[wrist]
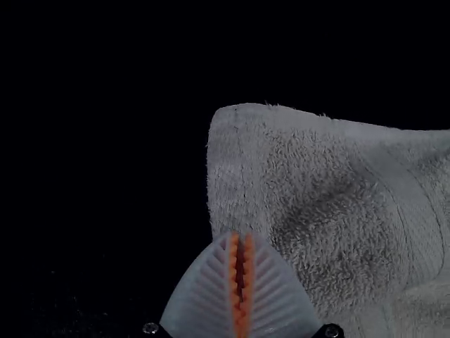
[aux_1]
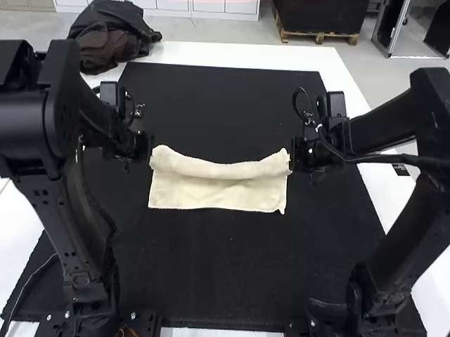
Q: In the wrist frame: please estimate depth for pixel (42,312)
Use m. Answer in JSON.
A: {"answer_m": 0.162}
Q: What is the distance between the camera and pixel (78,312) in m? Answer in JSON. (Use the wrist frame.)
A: {"answer_m": 0.166}
